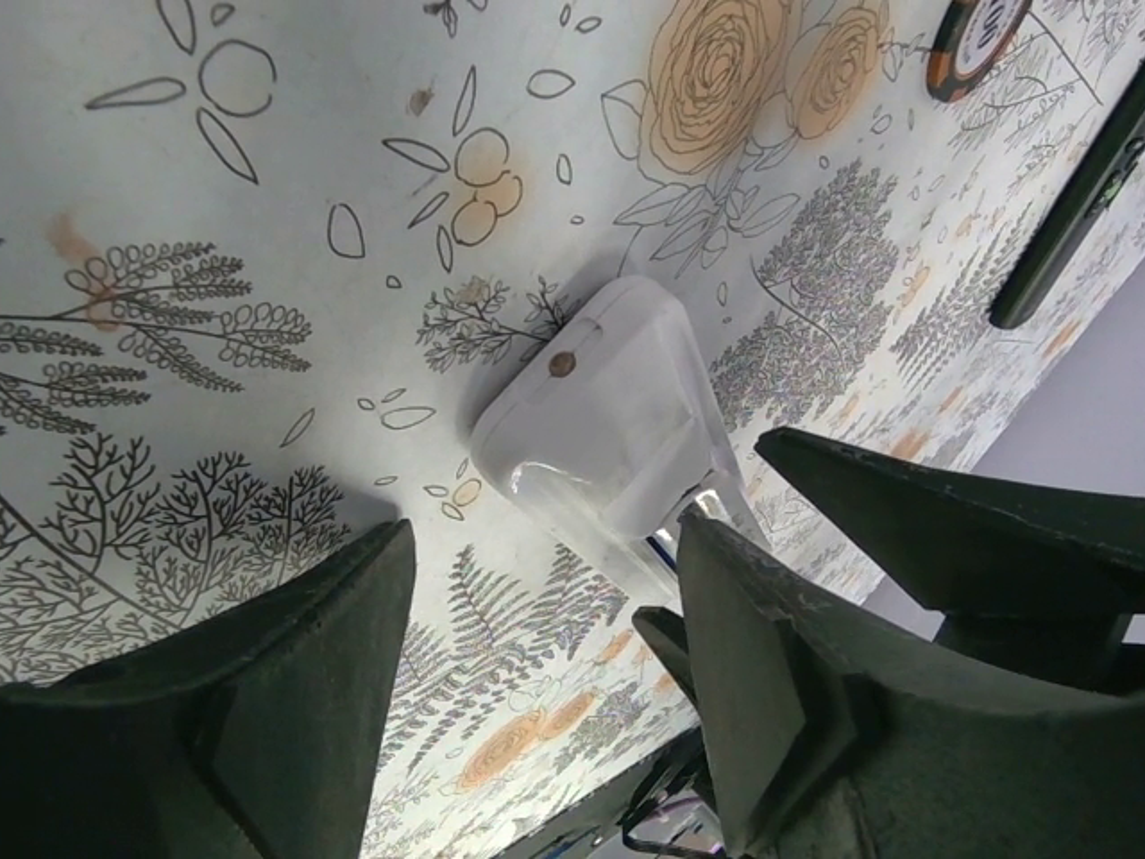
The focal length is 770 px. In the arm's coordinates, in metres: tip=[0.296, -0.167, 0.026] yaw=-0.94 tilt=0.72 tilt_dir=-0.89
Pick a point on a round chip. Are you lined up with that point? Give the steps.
Round chip: pixel (965, 36)
Going straight down, the gripper lands at: (527, 524)
Offset right in the picture ≈ 0.144 m
Offset up in the picture ≈ 0.053 m
Picture right, in the arm's axes = (cos(yaw), sin(yaw)) = (cos(-0.94), sin(-0.94)) = (0.590, -0.808)
Picture up, in the arm's axes = (-sin(yaw), cos(yaw)) = (0.808, 0.590)
Move = offset right × picture right + offset up × picture up = 0.144 × (0.590, -0.808) + 0.053 × (0.808, 0.590) = (0.128, -0.085) m
Target = tip + move = (0.296, -0.167) + (0.128, -0.085) = (0.424, -0.252) m
Distance to move = √(0.128² + (-0.085)²) = 0.154 m
Lined up (within 0.02 m)? 0.154 ≥ 0.02, so no
